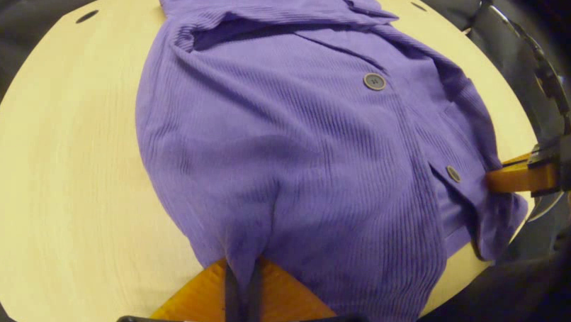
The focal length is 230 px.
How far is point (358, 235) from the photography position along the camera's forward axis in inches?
6.09

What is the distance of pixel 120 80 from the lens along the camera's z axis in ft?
0.594

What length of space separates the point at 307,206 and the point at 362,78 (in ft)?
0.511

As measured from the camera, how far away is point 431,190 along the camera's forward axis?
0.169 meters

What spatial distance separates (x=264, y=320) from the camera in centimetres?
7.4

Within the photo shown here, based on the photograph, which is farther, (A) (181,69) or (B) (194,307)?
(A) (181,69)

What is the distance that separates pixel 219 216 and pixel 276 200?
1.63 inches

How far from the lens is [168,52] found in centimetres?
16.9

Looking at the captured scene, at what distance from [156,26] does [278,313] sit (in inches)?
14.37

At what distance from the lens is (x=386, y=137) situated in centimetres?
18.5

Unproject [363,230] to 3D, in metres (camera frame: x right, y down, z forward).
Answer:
(0.061, 0.057, 0.157)

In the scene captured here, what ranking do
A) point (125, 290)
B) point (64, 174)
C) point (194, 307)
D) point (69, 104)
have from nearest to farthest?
point (194, 307)
point (125, 290)
point (64, 174)
point (69, 104)

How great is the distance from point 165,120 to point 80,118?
115 millimetres

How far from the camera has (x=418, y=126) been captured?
20.1 cm

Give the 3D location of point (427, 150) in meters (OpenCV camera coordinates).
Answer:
(0.143, -0.013, 0.193)

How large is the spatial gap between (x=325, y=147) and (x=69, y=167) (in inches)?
9.18

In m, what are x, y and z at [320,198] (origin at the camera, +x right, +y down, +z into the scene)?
(0.026, 0.030, 0.160)

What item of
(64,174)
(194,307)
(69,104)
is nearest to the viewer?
(194,307)

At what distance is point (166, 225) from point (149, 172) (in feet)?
0.151

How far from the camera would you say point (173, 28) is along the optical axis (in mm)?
168

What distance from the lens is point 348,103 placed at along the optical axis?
190 millimetres

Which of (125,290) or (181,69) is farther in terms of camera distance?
(181,69)
